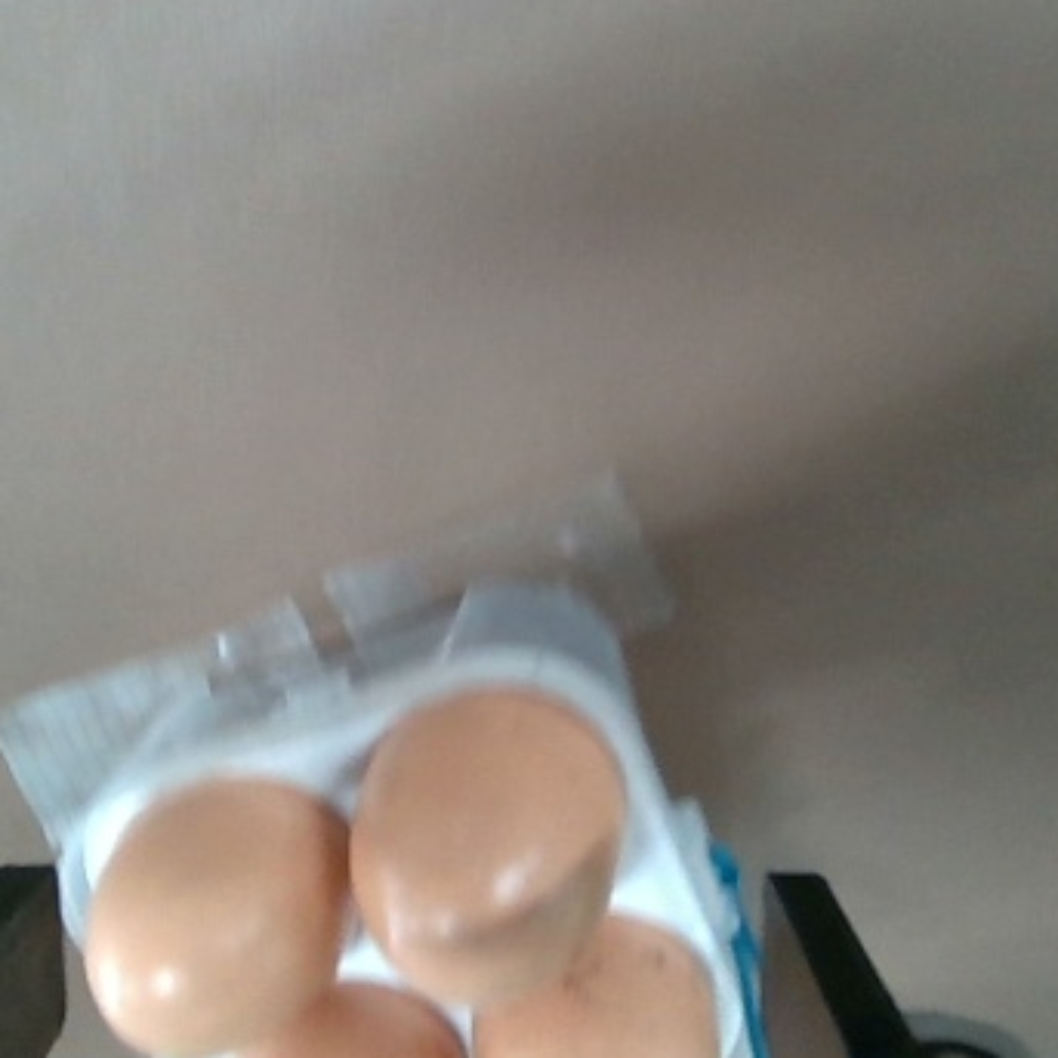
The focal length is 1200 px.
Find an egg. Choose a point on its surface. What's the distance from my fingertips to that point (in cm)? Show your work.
Where the fingertips would meet: at (422, 899), depth ~ 16.4 cm
Egg: at (223, 889), depth ~ 18.6 cm
Forward = object depth - fingertip depth = 18.6 - 16.4 = 2.2 cm
Right of the fingertips ~ -3.3 cm
Down from the fingertips ~ 0.7 cm
Straight-line distance = sqrt(forward**2 + right**2 + down**2) = sqrt(2.2**2 + (-3.3)**2 + 0.7**2) = 4.0 cm
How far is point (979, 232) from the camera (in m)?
0.194
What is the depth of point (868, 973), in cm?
12.3
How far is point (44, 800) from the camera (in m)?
0.238
